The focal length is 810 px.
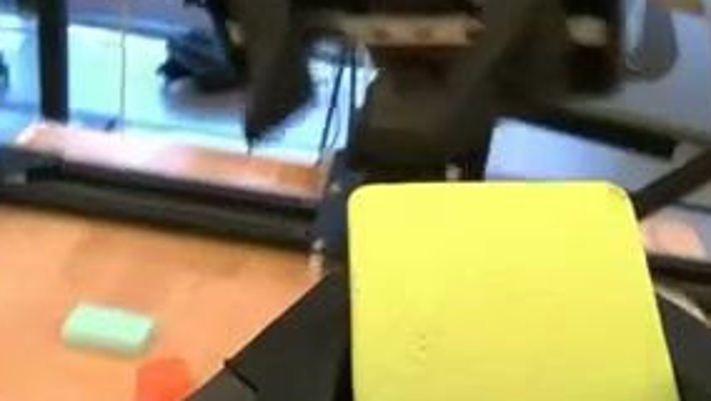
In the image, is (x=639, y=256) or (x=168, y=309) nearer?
(x=639, y=256)

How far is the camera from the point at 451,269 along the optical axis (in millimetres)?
85

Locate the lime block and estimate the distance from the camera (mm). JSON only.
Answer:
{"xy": [511, 324], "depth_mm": 81}

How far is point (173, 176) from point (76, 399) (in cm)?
29.7

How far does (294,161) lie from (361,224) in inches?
31.83

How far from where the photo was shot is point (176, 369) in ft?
1.864

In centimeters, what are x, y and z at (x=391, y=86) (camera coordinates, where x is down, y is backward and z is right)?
(-5.5, -38.7, 1.8)

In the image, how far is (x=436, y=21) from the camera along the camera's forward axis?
0.358 meters

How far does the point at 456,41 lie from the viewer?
358 mm

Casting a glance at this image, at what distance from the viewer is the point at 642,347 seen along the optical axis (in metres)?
0.079

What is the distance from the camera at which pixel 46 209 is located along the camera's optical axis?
76.8cm

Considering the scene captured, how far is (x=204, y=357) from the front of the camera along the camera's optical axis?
62.7cm

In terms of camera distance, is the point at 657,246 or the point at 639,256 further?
the point at 657,246

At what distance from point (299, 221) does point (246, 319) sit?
0.449ft

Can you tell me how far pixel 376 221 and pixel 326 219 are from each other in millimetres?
677

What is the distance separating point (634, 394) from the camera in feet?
0.249

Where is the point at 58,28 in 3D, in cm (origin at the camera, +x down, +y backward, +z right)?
(-47.9, -228.3, -81.8)
